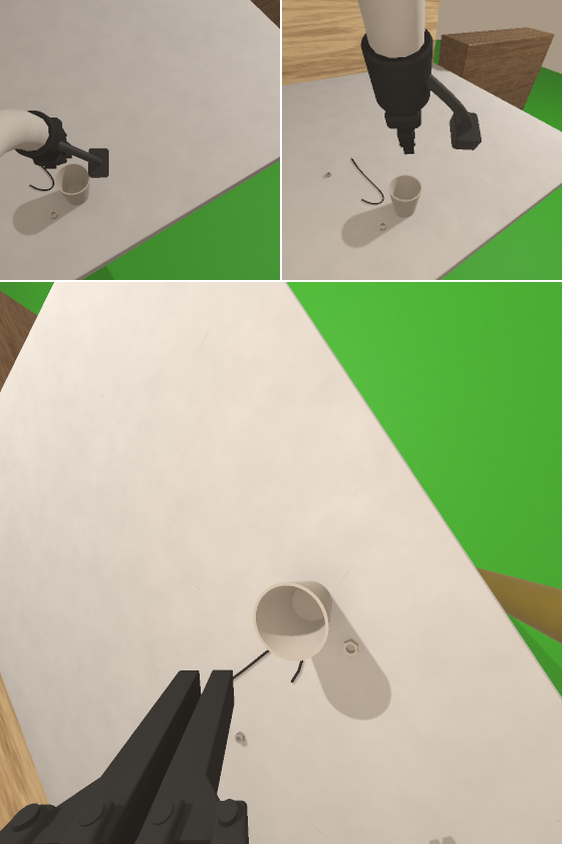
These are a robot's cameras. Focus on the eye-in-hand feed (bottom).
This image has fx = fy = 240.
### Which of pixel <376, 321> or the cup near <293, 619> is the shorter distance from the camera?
The cup near <293, 619>.

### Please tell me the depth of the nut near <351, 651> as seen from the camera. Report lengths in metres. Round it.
0.28 m.

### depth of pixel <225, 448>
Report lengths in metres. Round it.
0.33 m.

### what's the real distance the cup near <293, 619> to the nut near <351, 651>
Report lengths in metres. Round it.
0.08 m.

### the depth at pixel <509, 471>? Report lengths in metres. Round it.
0.93 m.

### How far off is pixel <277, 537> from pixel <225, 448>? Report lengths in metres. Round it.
0.14 m.

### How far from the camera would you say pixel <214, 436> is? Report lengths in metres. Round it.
0.33 m.

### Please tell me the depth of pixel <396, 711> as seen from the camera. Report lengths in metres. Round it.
0.27 m.

